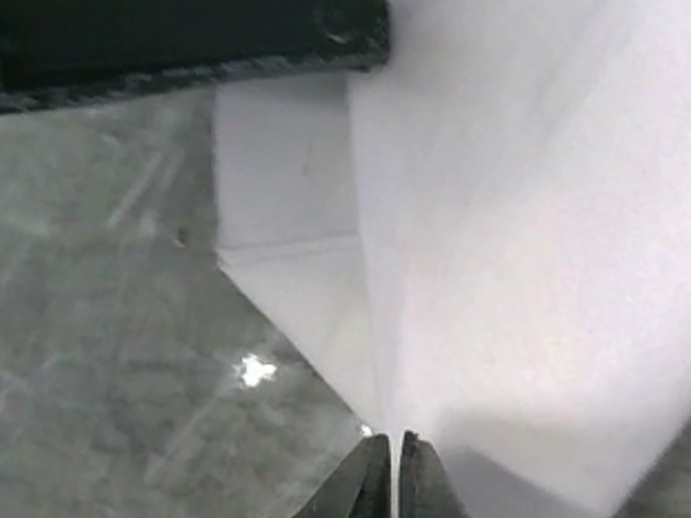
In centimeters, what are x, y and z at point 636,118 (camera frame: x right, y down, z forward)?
(4.9, -2.4, 14.7)

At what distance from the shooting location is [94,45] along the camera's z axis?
147mm

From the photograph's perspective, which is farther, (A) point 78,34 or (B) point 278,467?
(B) point 278,467

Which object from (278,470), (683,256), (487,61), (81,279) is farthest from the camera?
(81,279)

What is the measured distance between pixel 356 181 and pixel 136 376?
76mm

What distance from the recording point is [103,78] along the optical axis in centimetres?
14.6

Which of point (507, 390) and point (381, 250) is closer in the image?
point (507, 390)

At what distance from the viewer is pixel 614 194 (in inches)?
5.85

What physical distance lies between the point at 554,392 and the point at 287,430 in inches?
2.64

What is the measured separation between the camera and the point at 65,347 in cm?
23.2

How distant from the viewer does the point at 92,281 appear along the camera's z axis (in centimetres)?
22.9

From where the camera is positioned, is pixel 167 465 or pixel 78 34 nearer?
pixel 78 34

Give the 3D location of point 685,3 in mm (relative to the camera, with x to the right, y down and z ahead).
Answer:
(56, -42, 143)

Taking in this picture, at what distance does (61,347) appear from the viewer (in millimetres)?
233

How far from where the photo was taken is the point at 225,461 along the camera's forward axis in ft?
0.665

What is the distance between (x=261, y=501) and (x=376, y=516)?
0.307 ft

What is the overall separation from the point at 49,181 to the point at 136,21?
0.332 feet

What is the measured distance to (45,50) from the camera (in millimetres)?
143

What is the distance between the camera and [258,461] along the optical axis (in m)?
0.198

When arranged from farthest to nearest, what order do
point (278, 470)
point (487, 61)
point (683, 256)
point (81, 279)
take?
point (81, 279), point (278, 470), point (487, 61), point (683, 256)

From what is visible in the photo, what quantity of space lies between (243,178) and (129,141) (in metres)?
0.037

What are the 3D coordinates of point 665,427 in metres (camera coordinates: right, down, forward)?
(0.054, 0.029, 0.143)

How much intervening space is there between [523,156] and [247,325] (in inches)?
3.03
